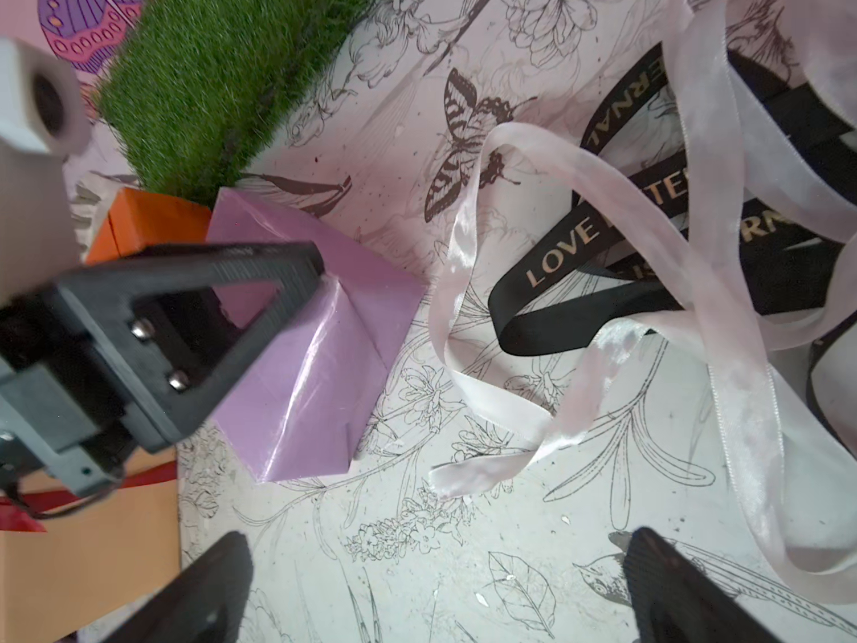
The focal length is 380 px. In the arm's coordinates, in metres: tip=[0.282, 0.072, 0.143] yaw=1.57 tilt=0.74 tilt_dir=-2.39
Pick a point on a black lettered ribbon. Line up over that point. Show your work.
Black lettered ribbon: at (549, 261)
Spot straight below the gripper: (566, 449)
Offset right in the picture ≈ -0.002 m
Offset up in the picture ≈ 0.090 m
Picture right, in the arm's axes = (cos(yaw), sin(yaw)) = (cos(1.57), sin(1.57)) = (0.001, 1.000)
Picture up, in the arm's axes = (-sin(yaw), cos(yaw)) = (-1.000, 0.001)
Move = offset right × picture right + offset up × picture up = -0.002 × (0.001, 1.000) + 0.090 × (-1.000, 0.001) = (-0.090, -0.002) m
Target = tip + move = (0.282, 0.072) + (-0.090, -0.002) = (0.192, 0.070) m
Distance to move = √((-0.090)² + (-0.002)²) = 0.090 m
Lined up before moving (within 0.02 m)? 0.090 ≥ 0.02, so no
